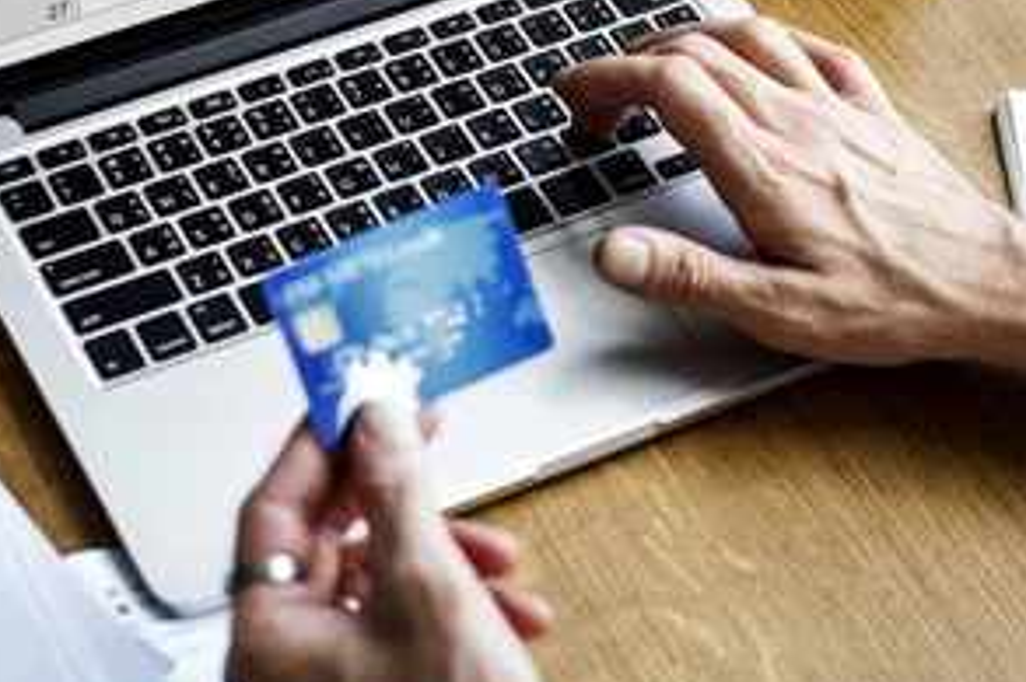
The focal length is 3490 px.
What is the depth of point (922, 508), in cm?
103.8
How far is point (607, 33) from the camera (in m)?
1.139
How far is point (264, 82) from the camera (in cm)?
111.0
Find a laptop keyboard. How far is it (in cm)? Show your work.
Location: (334, 162)
Edge pixels: (40, 267), (691, 15)
Apparent size = sqrt((691 - 40)^2 + (267 - 15)^2) = 698 px
Actual size ≈ 21.9 cm
Distance = focal length * actual size / apparent size = 3490 * 21.9 / 698 = 109.5 cm
